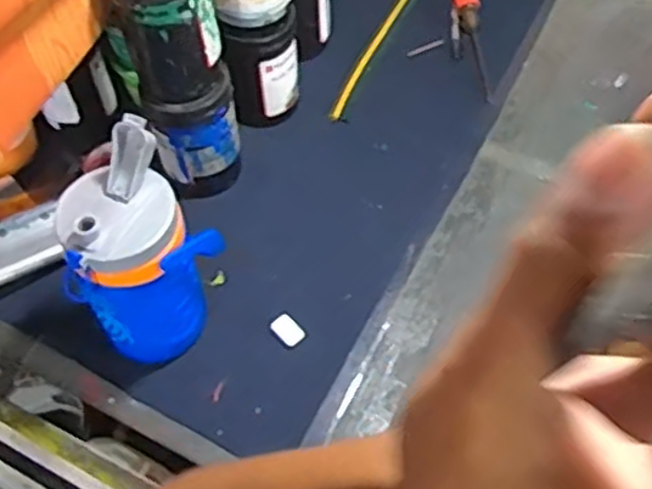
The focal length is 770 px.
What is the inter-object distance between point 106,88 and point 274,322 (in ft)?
1.361

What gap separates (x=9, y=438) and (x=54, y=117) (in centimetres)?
42.7

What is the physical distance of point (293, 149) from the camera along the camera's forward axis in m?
1.064

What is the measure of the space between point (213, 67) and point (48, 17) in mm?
199

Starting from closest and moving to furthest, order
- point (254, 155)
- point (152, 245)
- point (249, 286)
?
point (152, 245) → point (249, 286) → point (254, 155)

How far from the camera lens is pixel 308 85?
1086mm

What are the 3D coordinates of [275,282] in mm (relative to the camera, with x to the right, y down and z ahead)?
(-61, 46, 927)

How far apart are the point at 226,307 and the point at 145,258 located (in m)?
0.204

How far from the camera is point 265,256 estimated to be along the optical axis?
40.24 inches

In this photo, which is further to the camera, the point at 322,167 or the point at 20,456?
the point at 322,167

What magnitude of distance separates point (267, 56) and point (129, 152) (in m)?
0.299

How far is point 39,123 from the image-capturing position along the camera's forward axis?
40.70 inches

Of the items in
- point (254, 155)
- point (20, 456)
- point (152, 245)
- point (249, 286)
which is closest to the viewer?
point (152, 245)

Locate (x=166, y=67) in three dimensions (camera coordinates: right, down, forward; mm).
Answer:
(-180, -199, 871)

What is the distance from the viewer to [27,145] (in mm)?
1017

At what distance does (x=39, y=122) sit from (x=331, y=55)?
1.369ft

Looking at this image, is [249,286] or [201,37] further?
[249,286]

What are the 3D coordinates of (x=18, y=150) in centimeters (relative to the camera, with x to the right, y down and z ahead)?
(-40.2, -12.3, 101.0)

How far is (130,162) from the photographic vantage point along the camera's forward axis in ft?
2.418

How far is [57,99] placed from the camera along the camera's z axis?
3.300 feet

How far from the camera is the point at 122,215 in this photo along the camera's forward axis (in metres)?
0.732

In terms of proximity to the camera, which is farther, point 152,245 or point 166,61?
point 166,61

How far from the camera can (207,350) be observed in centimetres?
89.9
